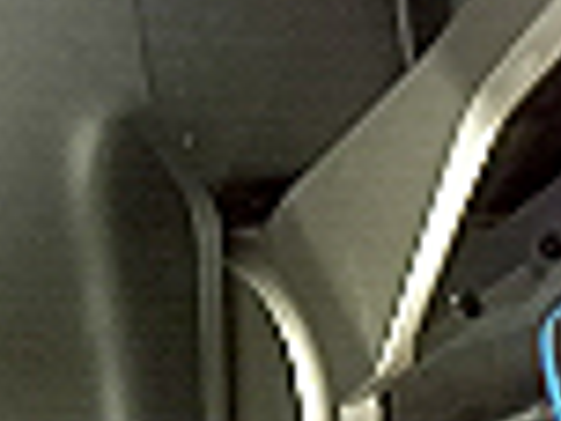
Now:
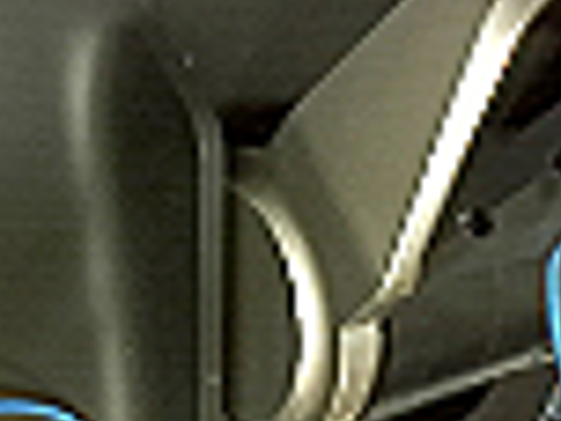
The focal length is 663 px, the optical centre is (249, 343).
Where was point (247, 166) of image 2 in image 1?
[245, 248]
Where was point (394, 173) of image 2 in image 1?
[386, 256]
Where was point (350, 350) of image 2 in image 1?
out of view
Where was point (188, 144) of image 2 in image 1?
[185, 229]
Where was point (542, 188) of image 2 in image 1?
[531, 269]
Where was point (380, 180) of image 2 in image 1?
[372, 266]
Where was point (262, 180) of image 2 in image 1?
[260, 263]
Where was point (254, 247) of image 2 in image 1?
[254, 326]
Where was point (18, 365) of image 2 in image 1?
out of view
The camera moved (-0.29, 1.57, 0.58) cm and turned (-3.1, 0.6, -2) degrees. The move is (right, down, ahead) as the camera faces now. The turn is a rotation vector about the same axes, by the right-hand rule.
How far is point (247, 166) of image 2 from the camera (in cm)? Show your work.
Match in image 1: (245, 248)
Lens distortion: small
With the camera's turn undone = (245, 248) rotated by (3.1, -0.6, 2) degrees = (242, 211)
Parallax in y = 211 - 166 = 45 px
Pixels from centre = 211 - 343 = -132 px
Depth = (focal length · move down - pixels from centre · move ahead) / parallax = (663 · 1.57 - (-132) · 0.58) / 45 = (1040.91 - (-76.56)) / 45 = 1117.47 / 45 = 24.8 cm
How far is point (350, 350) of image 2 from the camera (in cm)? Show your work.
Match in image 1: out of view, so can't triangulate
Depth ≈ 23.8 cm
